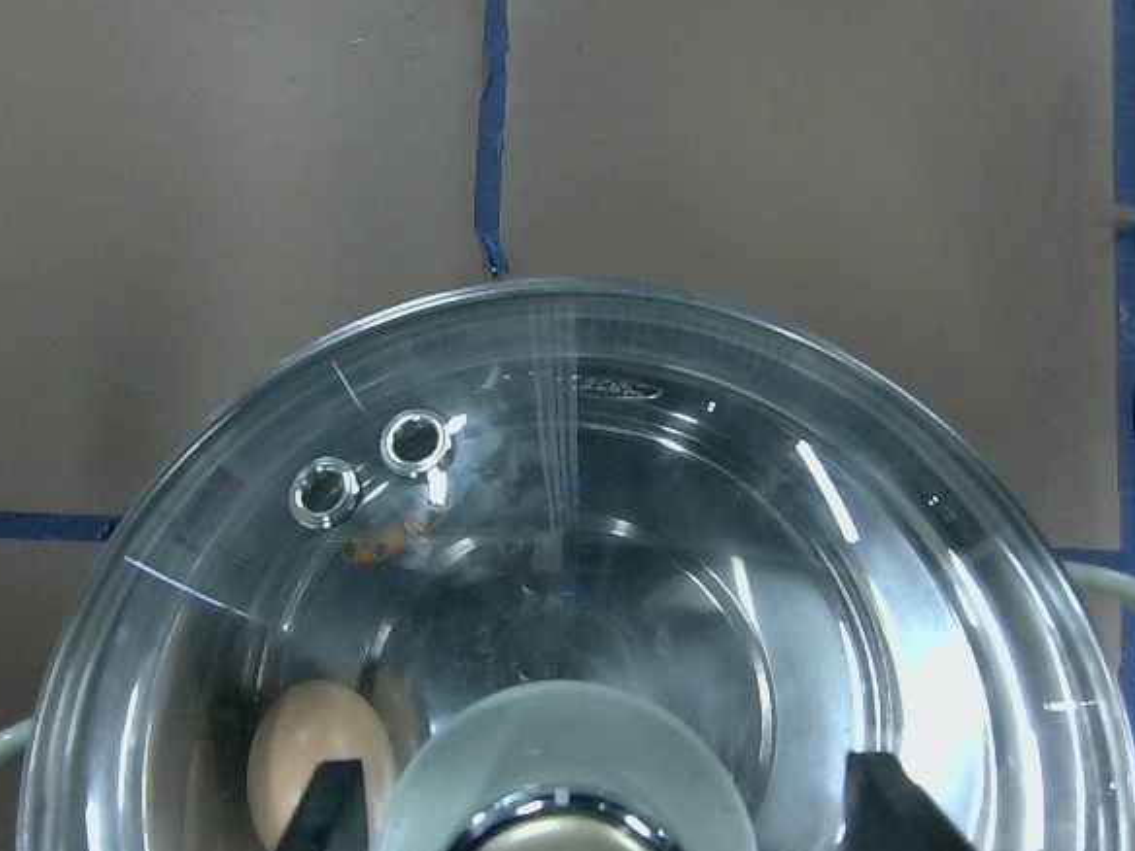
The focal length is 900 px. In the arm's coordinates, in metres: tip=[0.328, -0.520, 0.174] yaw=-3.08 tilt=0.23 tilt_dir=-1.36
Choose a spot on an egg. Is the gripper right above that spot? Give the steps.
Egg: at (319, 721)
Spot straight below the gripper: (601, 792)
Offset right in the image ≈ -0.077 m
Offset up in the image ≈ -0.001 m
Image right, in the arm's axes = (cos(yaw), sin(yaw)) = (cos(-3.08), sin(-3.08)) = (-0.998, -0.062)
Image up, in the arm's axes = (-sin(yaw), cos(yaw)) = (0.062, -0.998)
Move = offset right × image right + offset up × image up = -0.077 × (-0.998, -0.062) + (-0.001) × (0.062, -0.998) = (0.077, 0.006) m
New position = tip + move = (0.328, -0.520) + (0.077, 0.006) = (0.405, -0.514) m
Distance to move = √(0.077² + 0.006²) = 0.077 m
Lined up (within 0.02 m)? 0.077 ≥ 0.02, so no
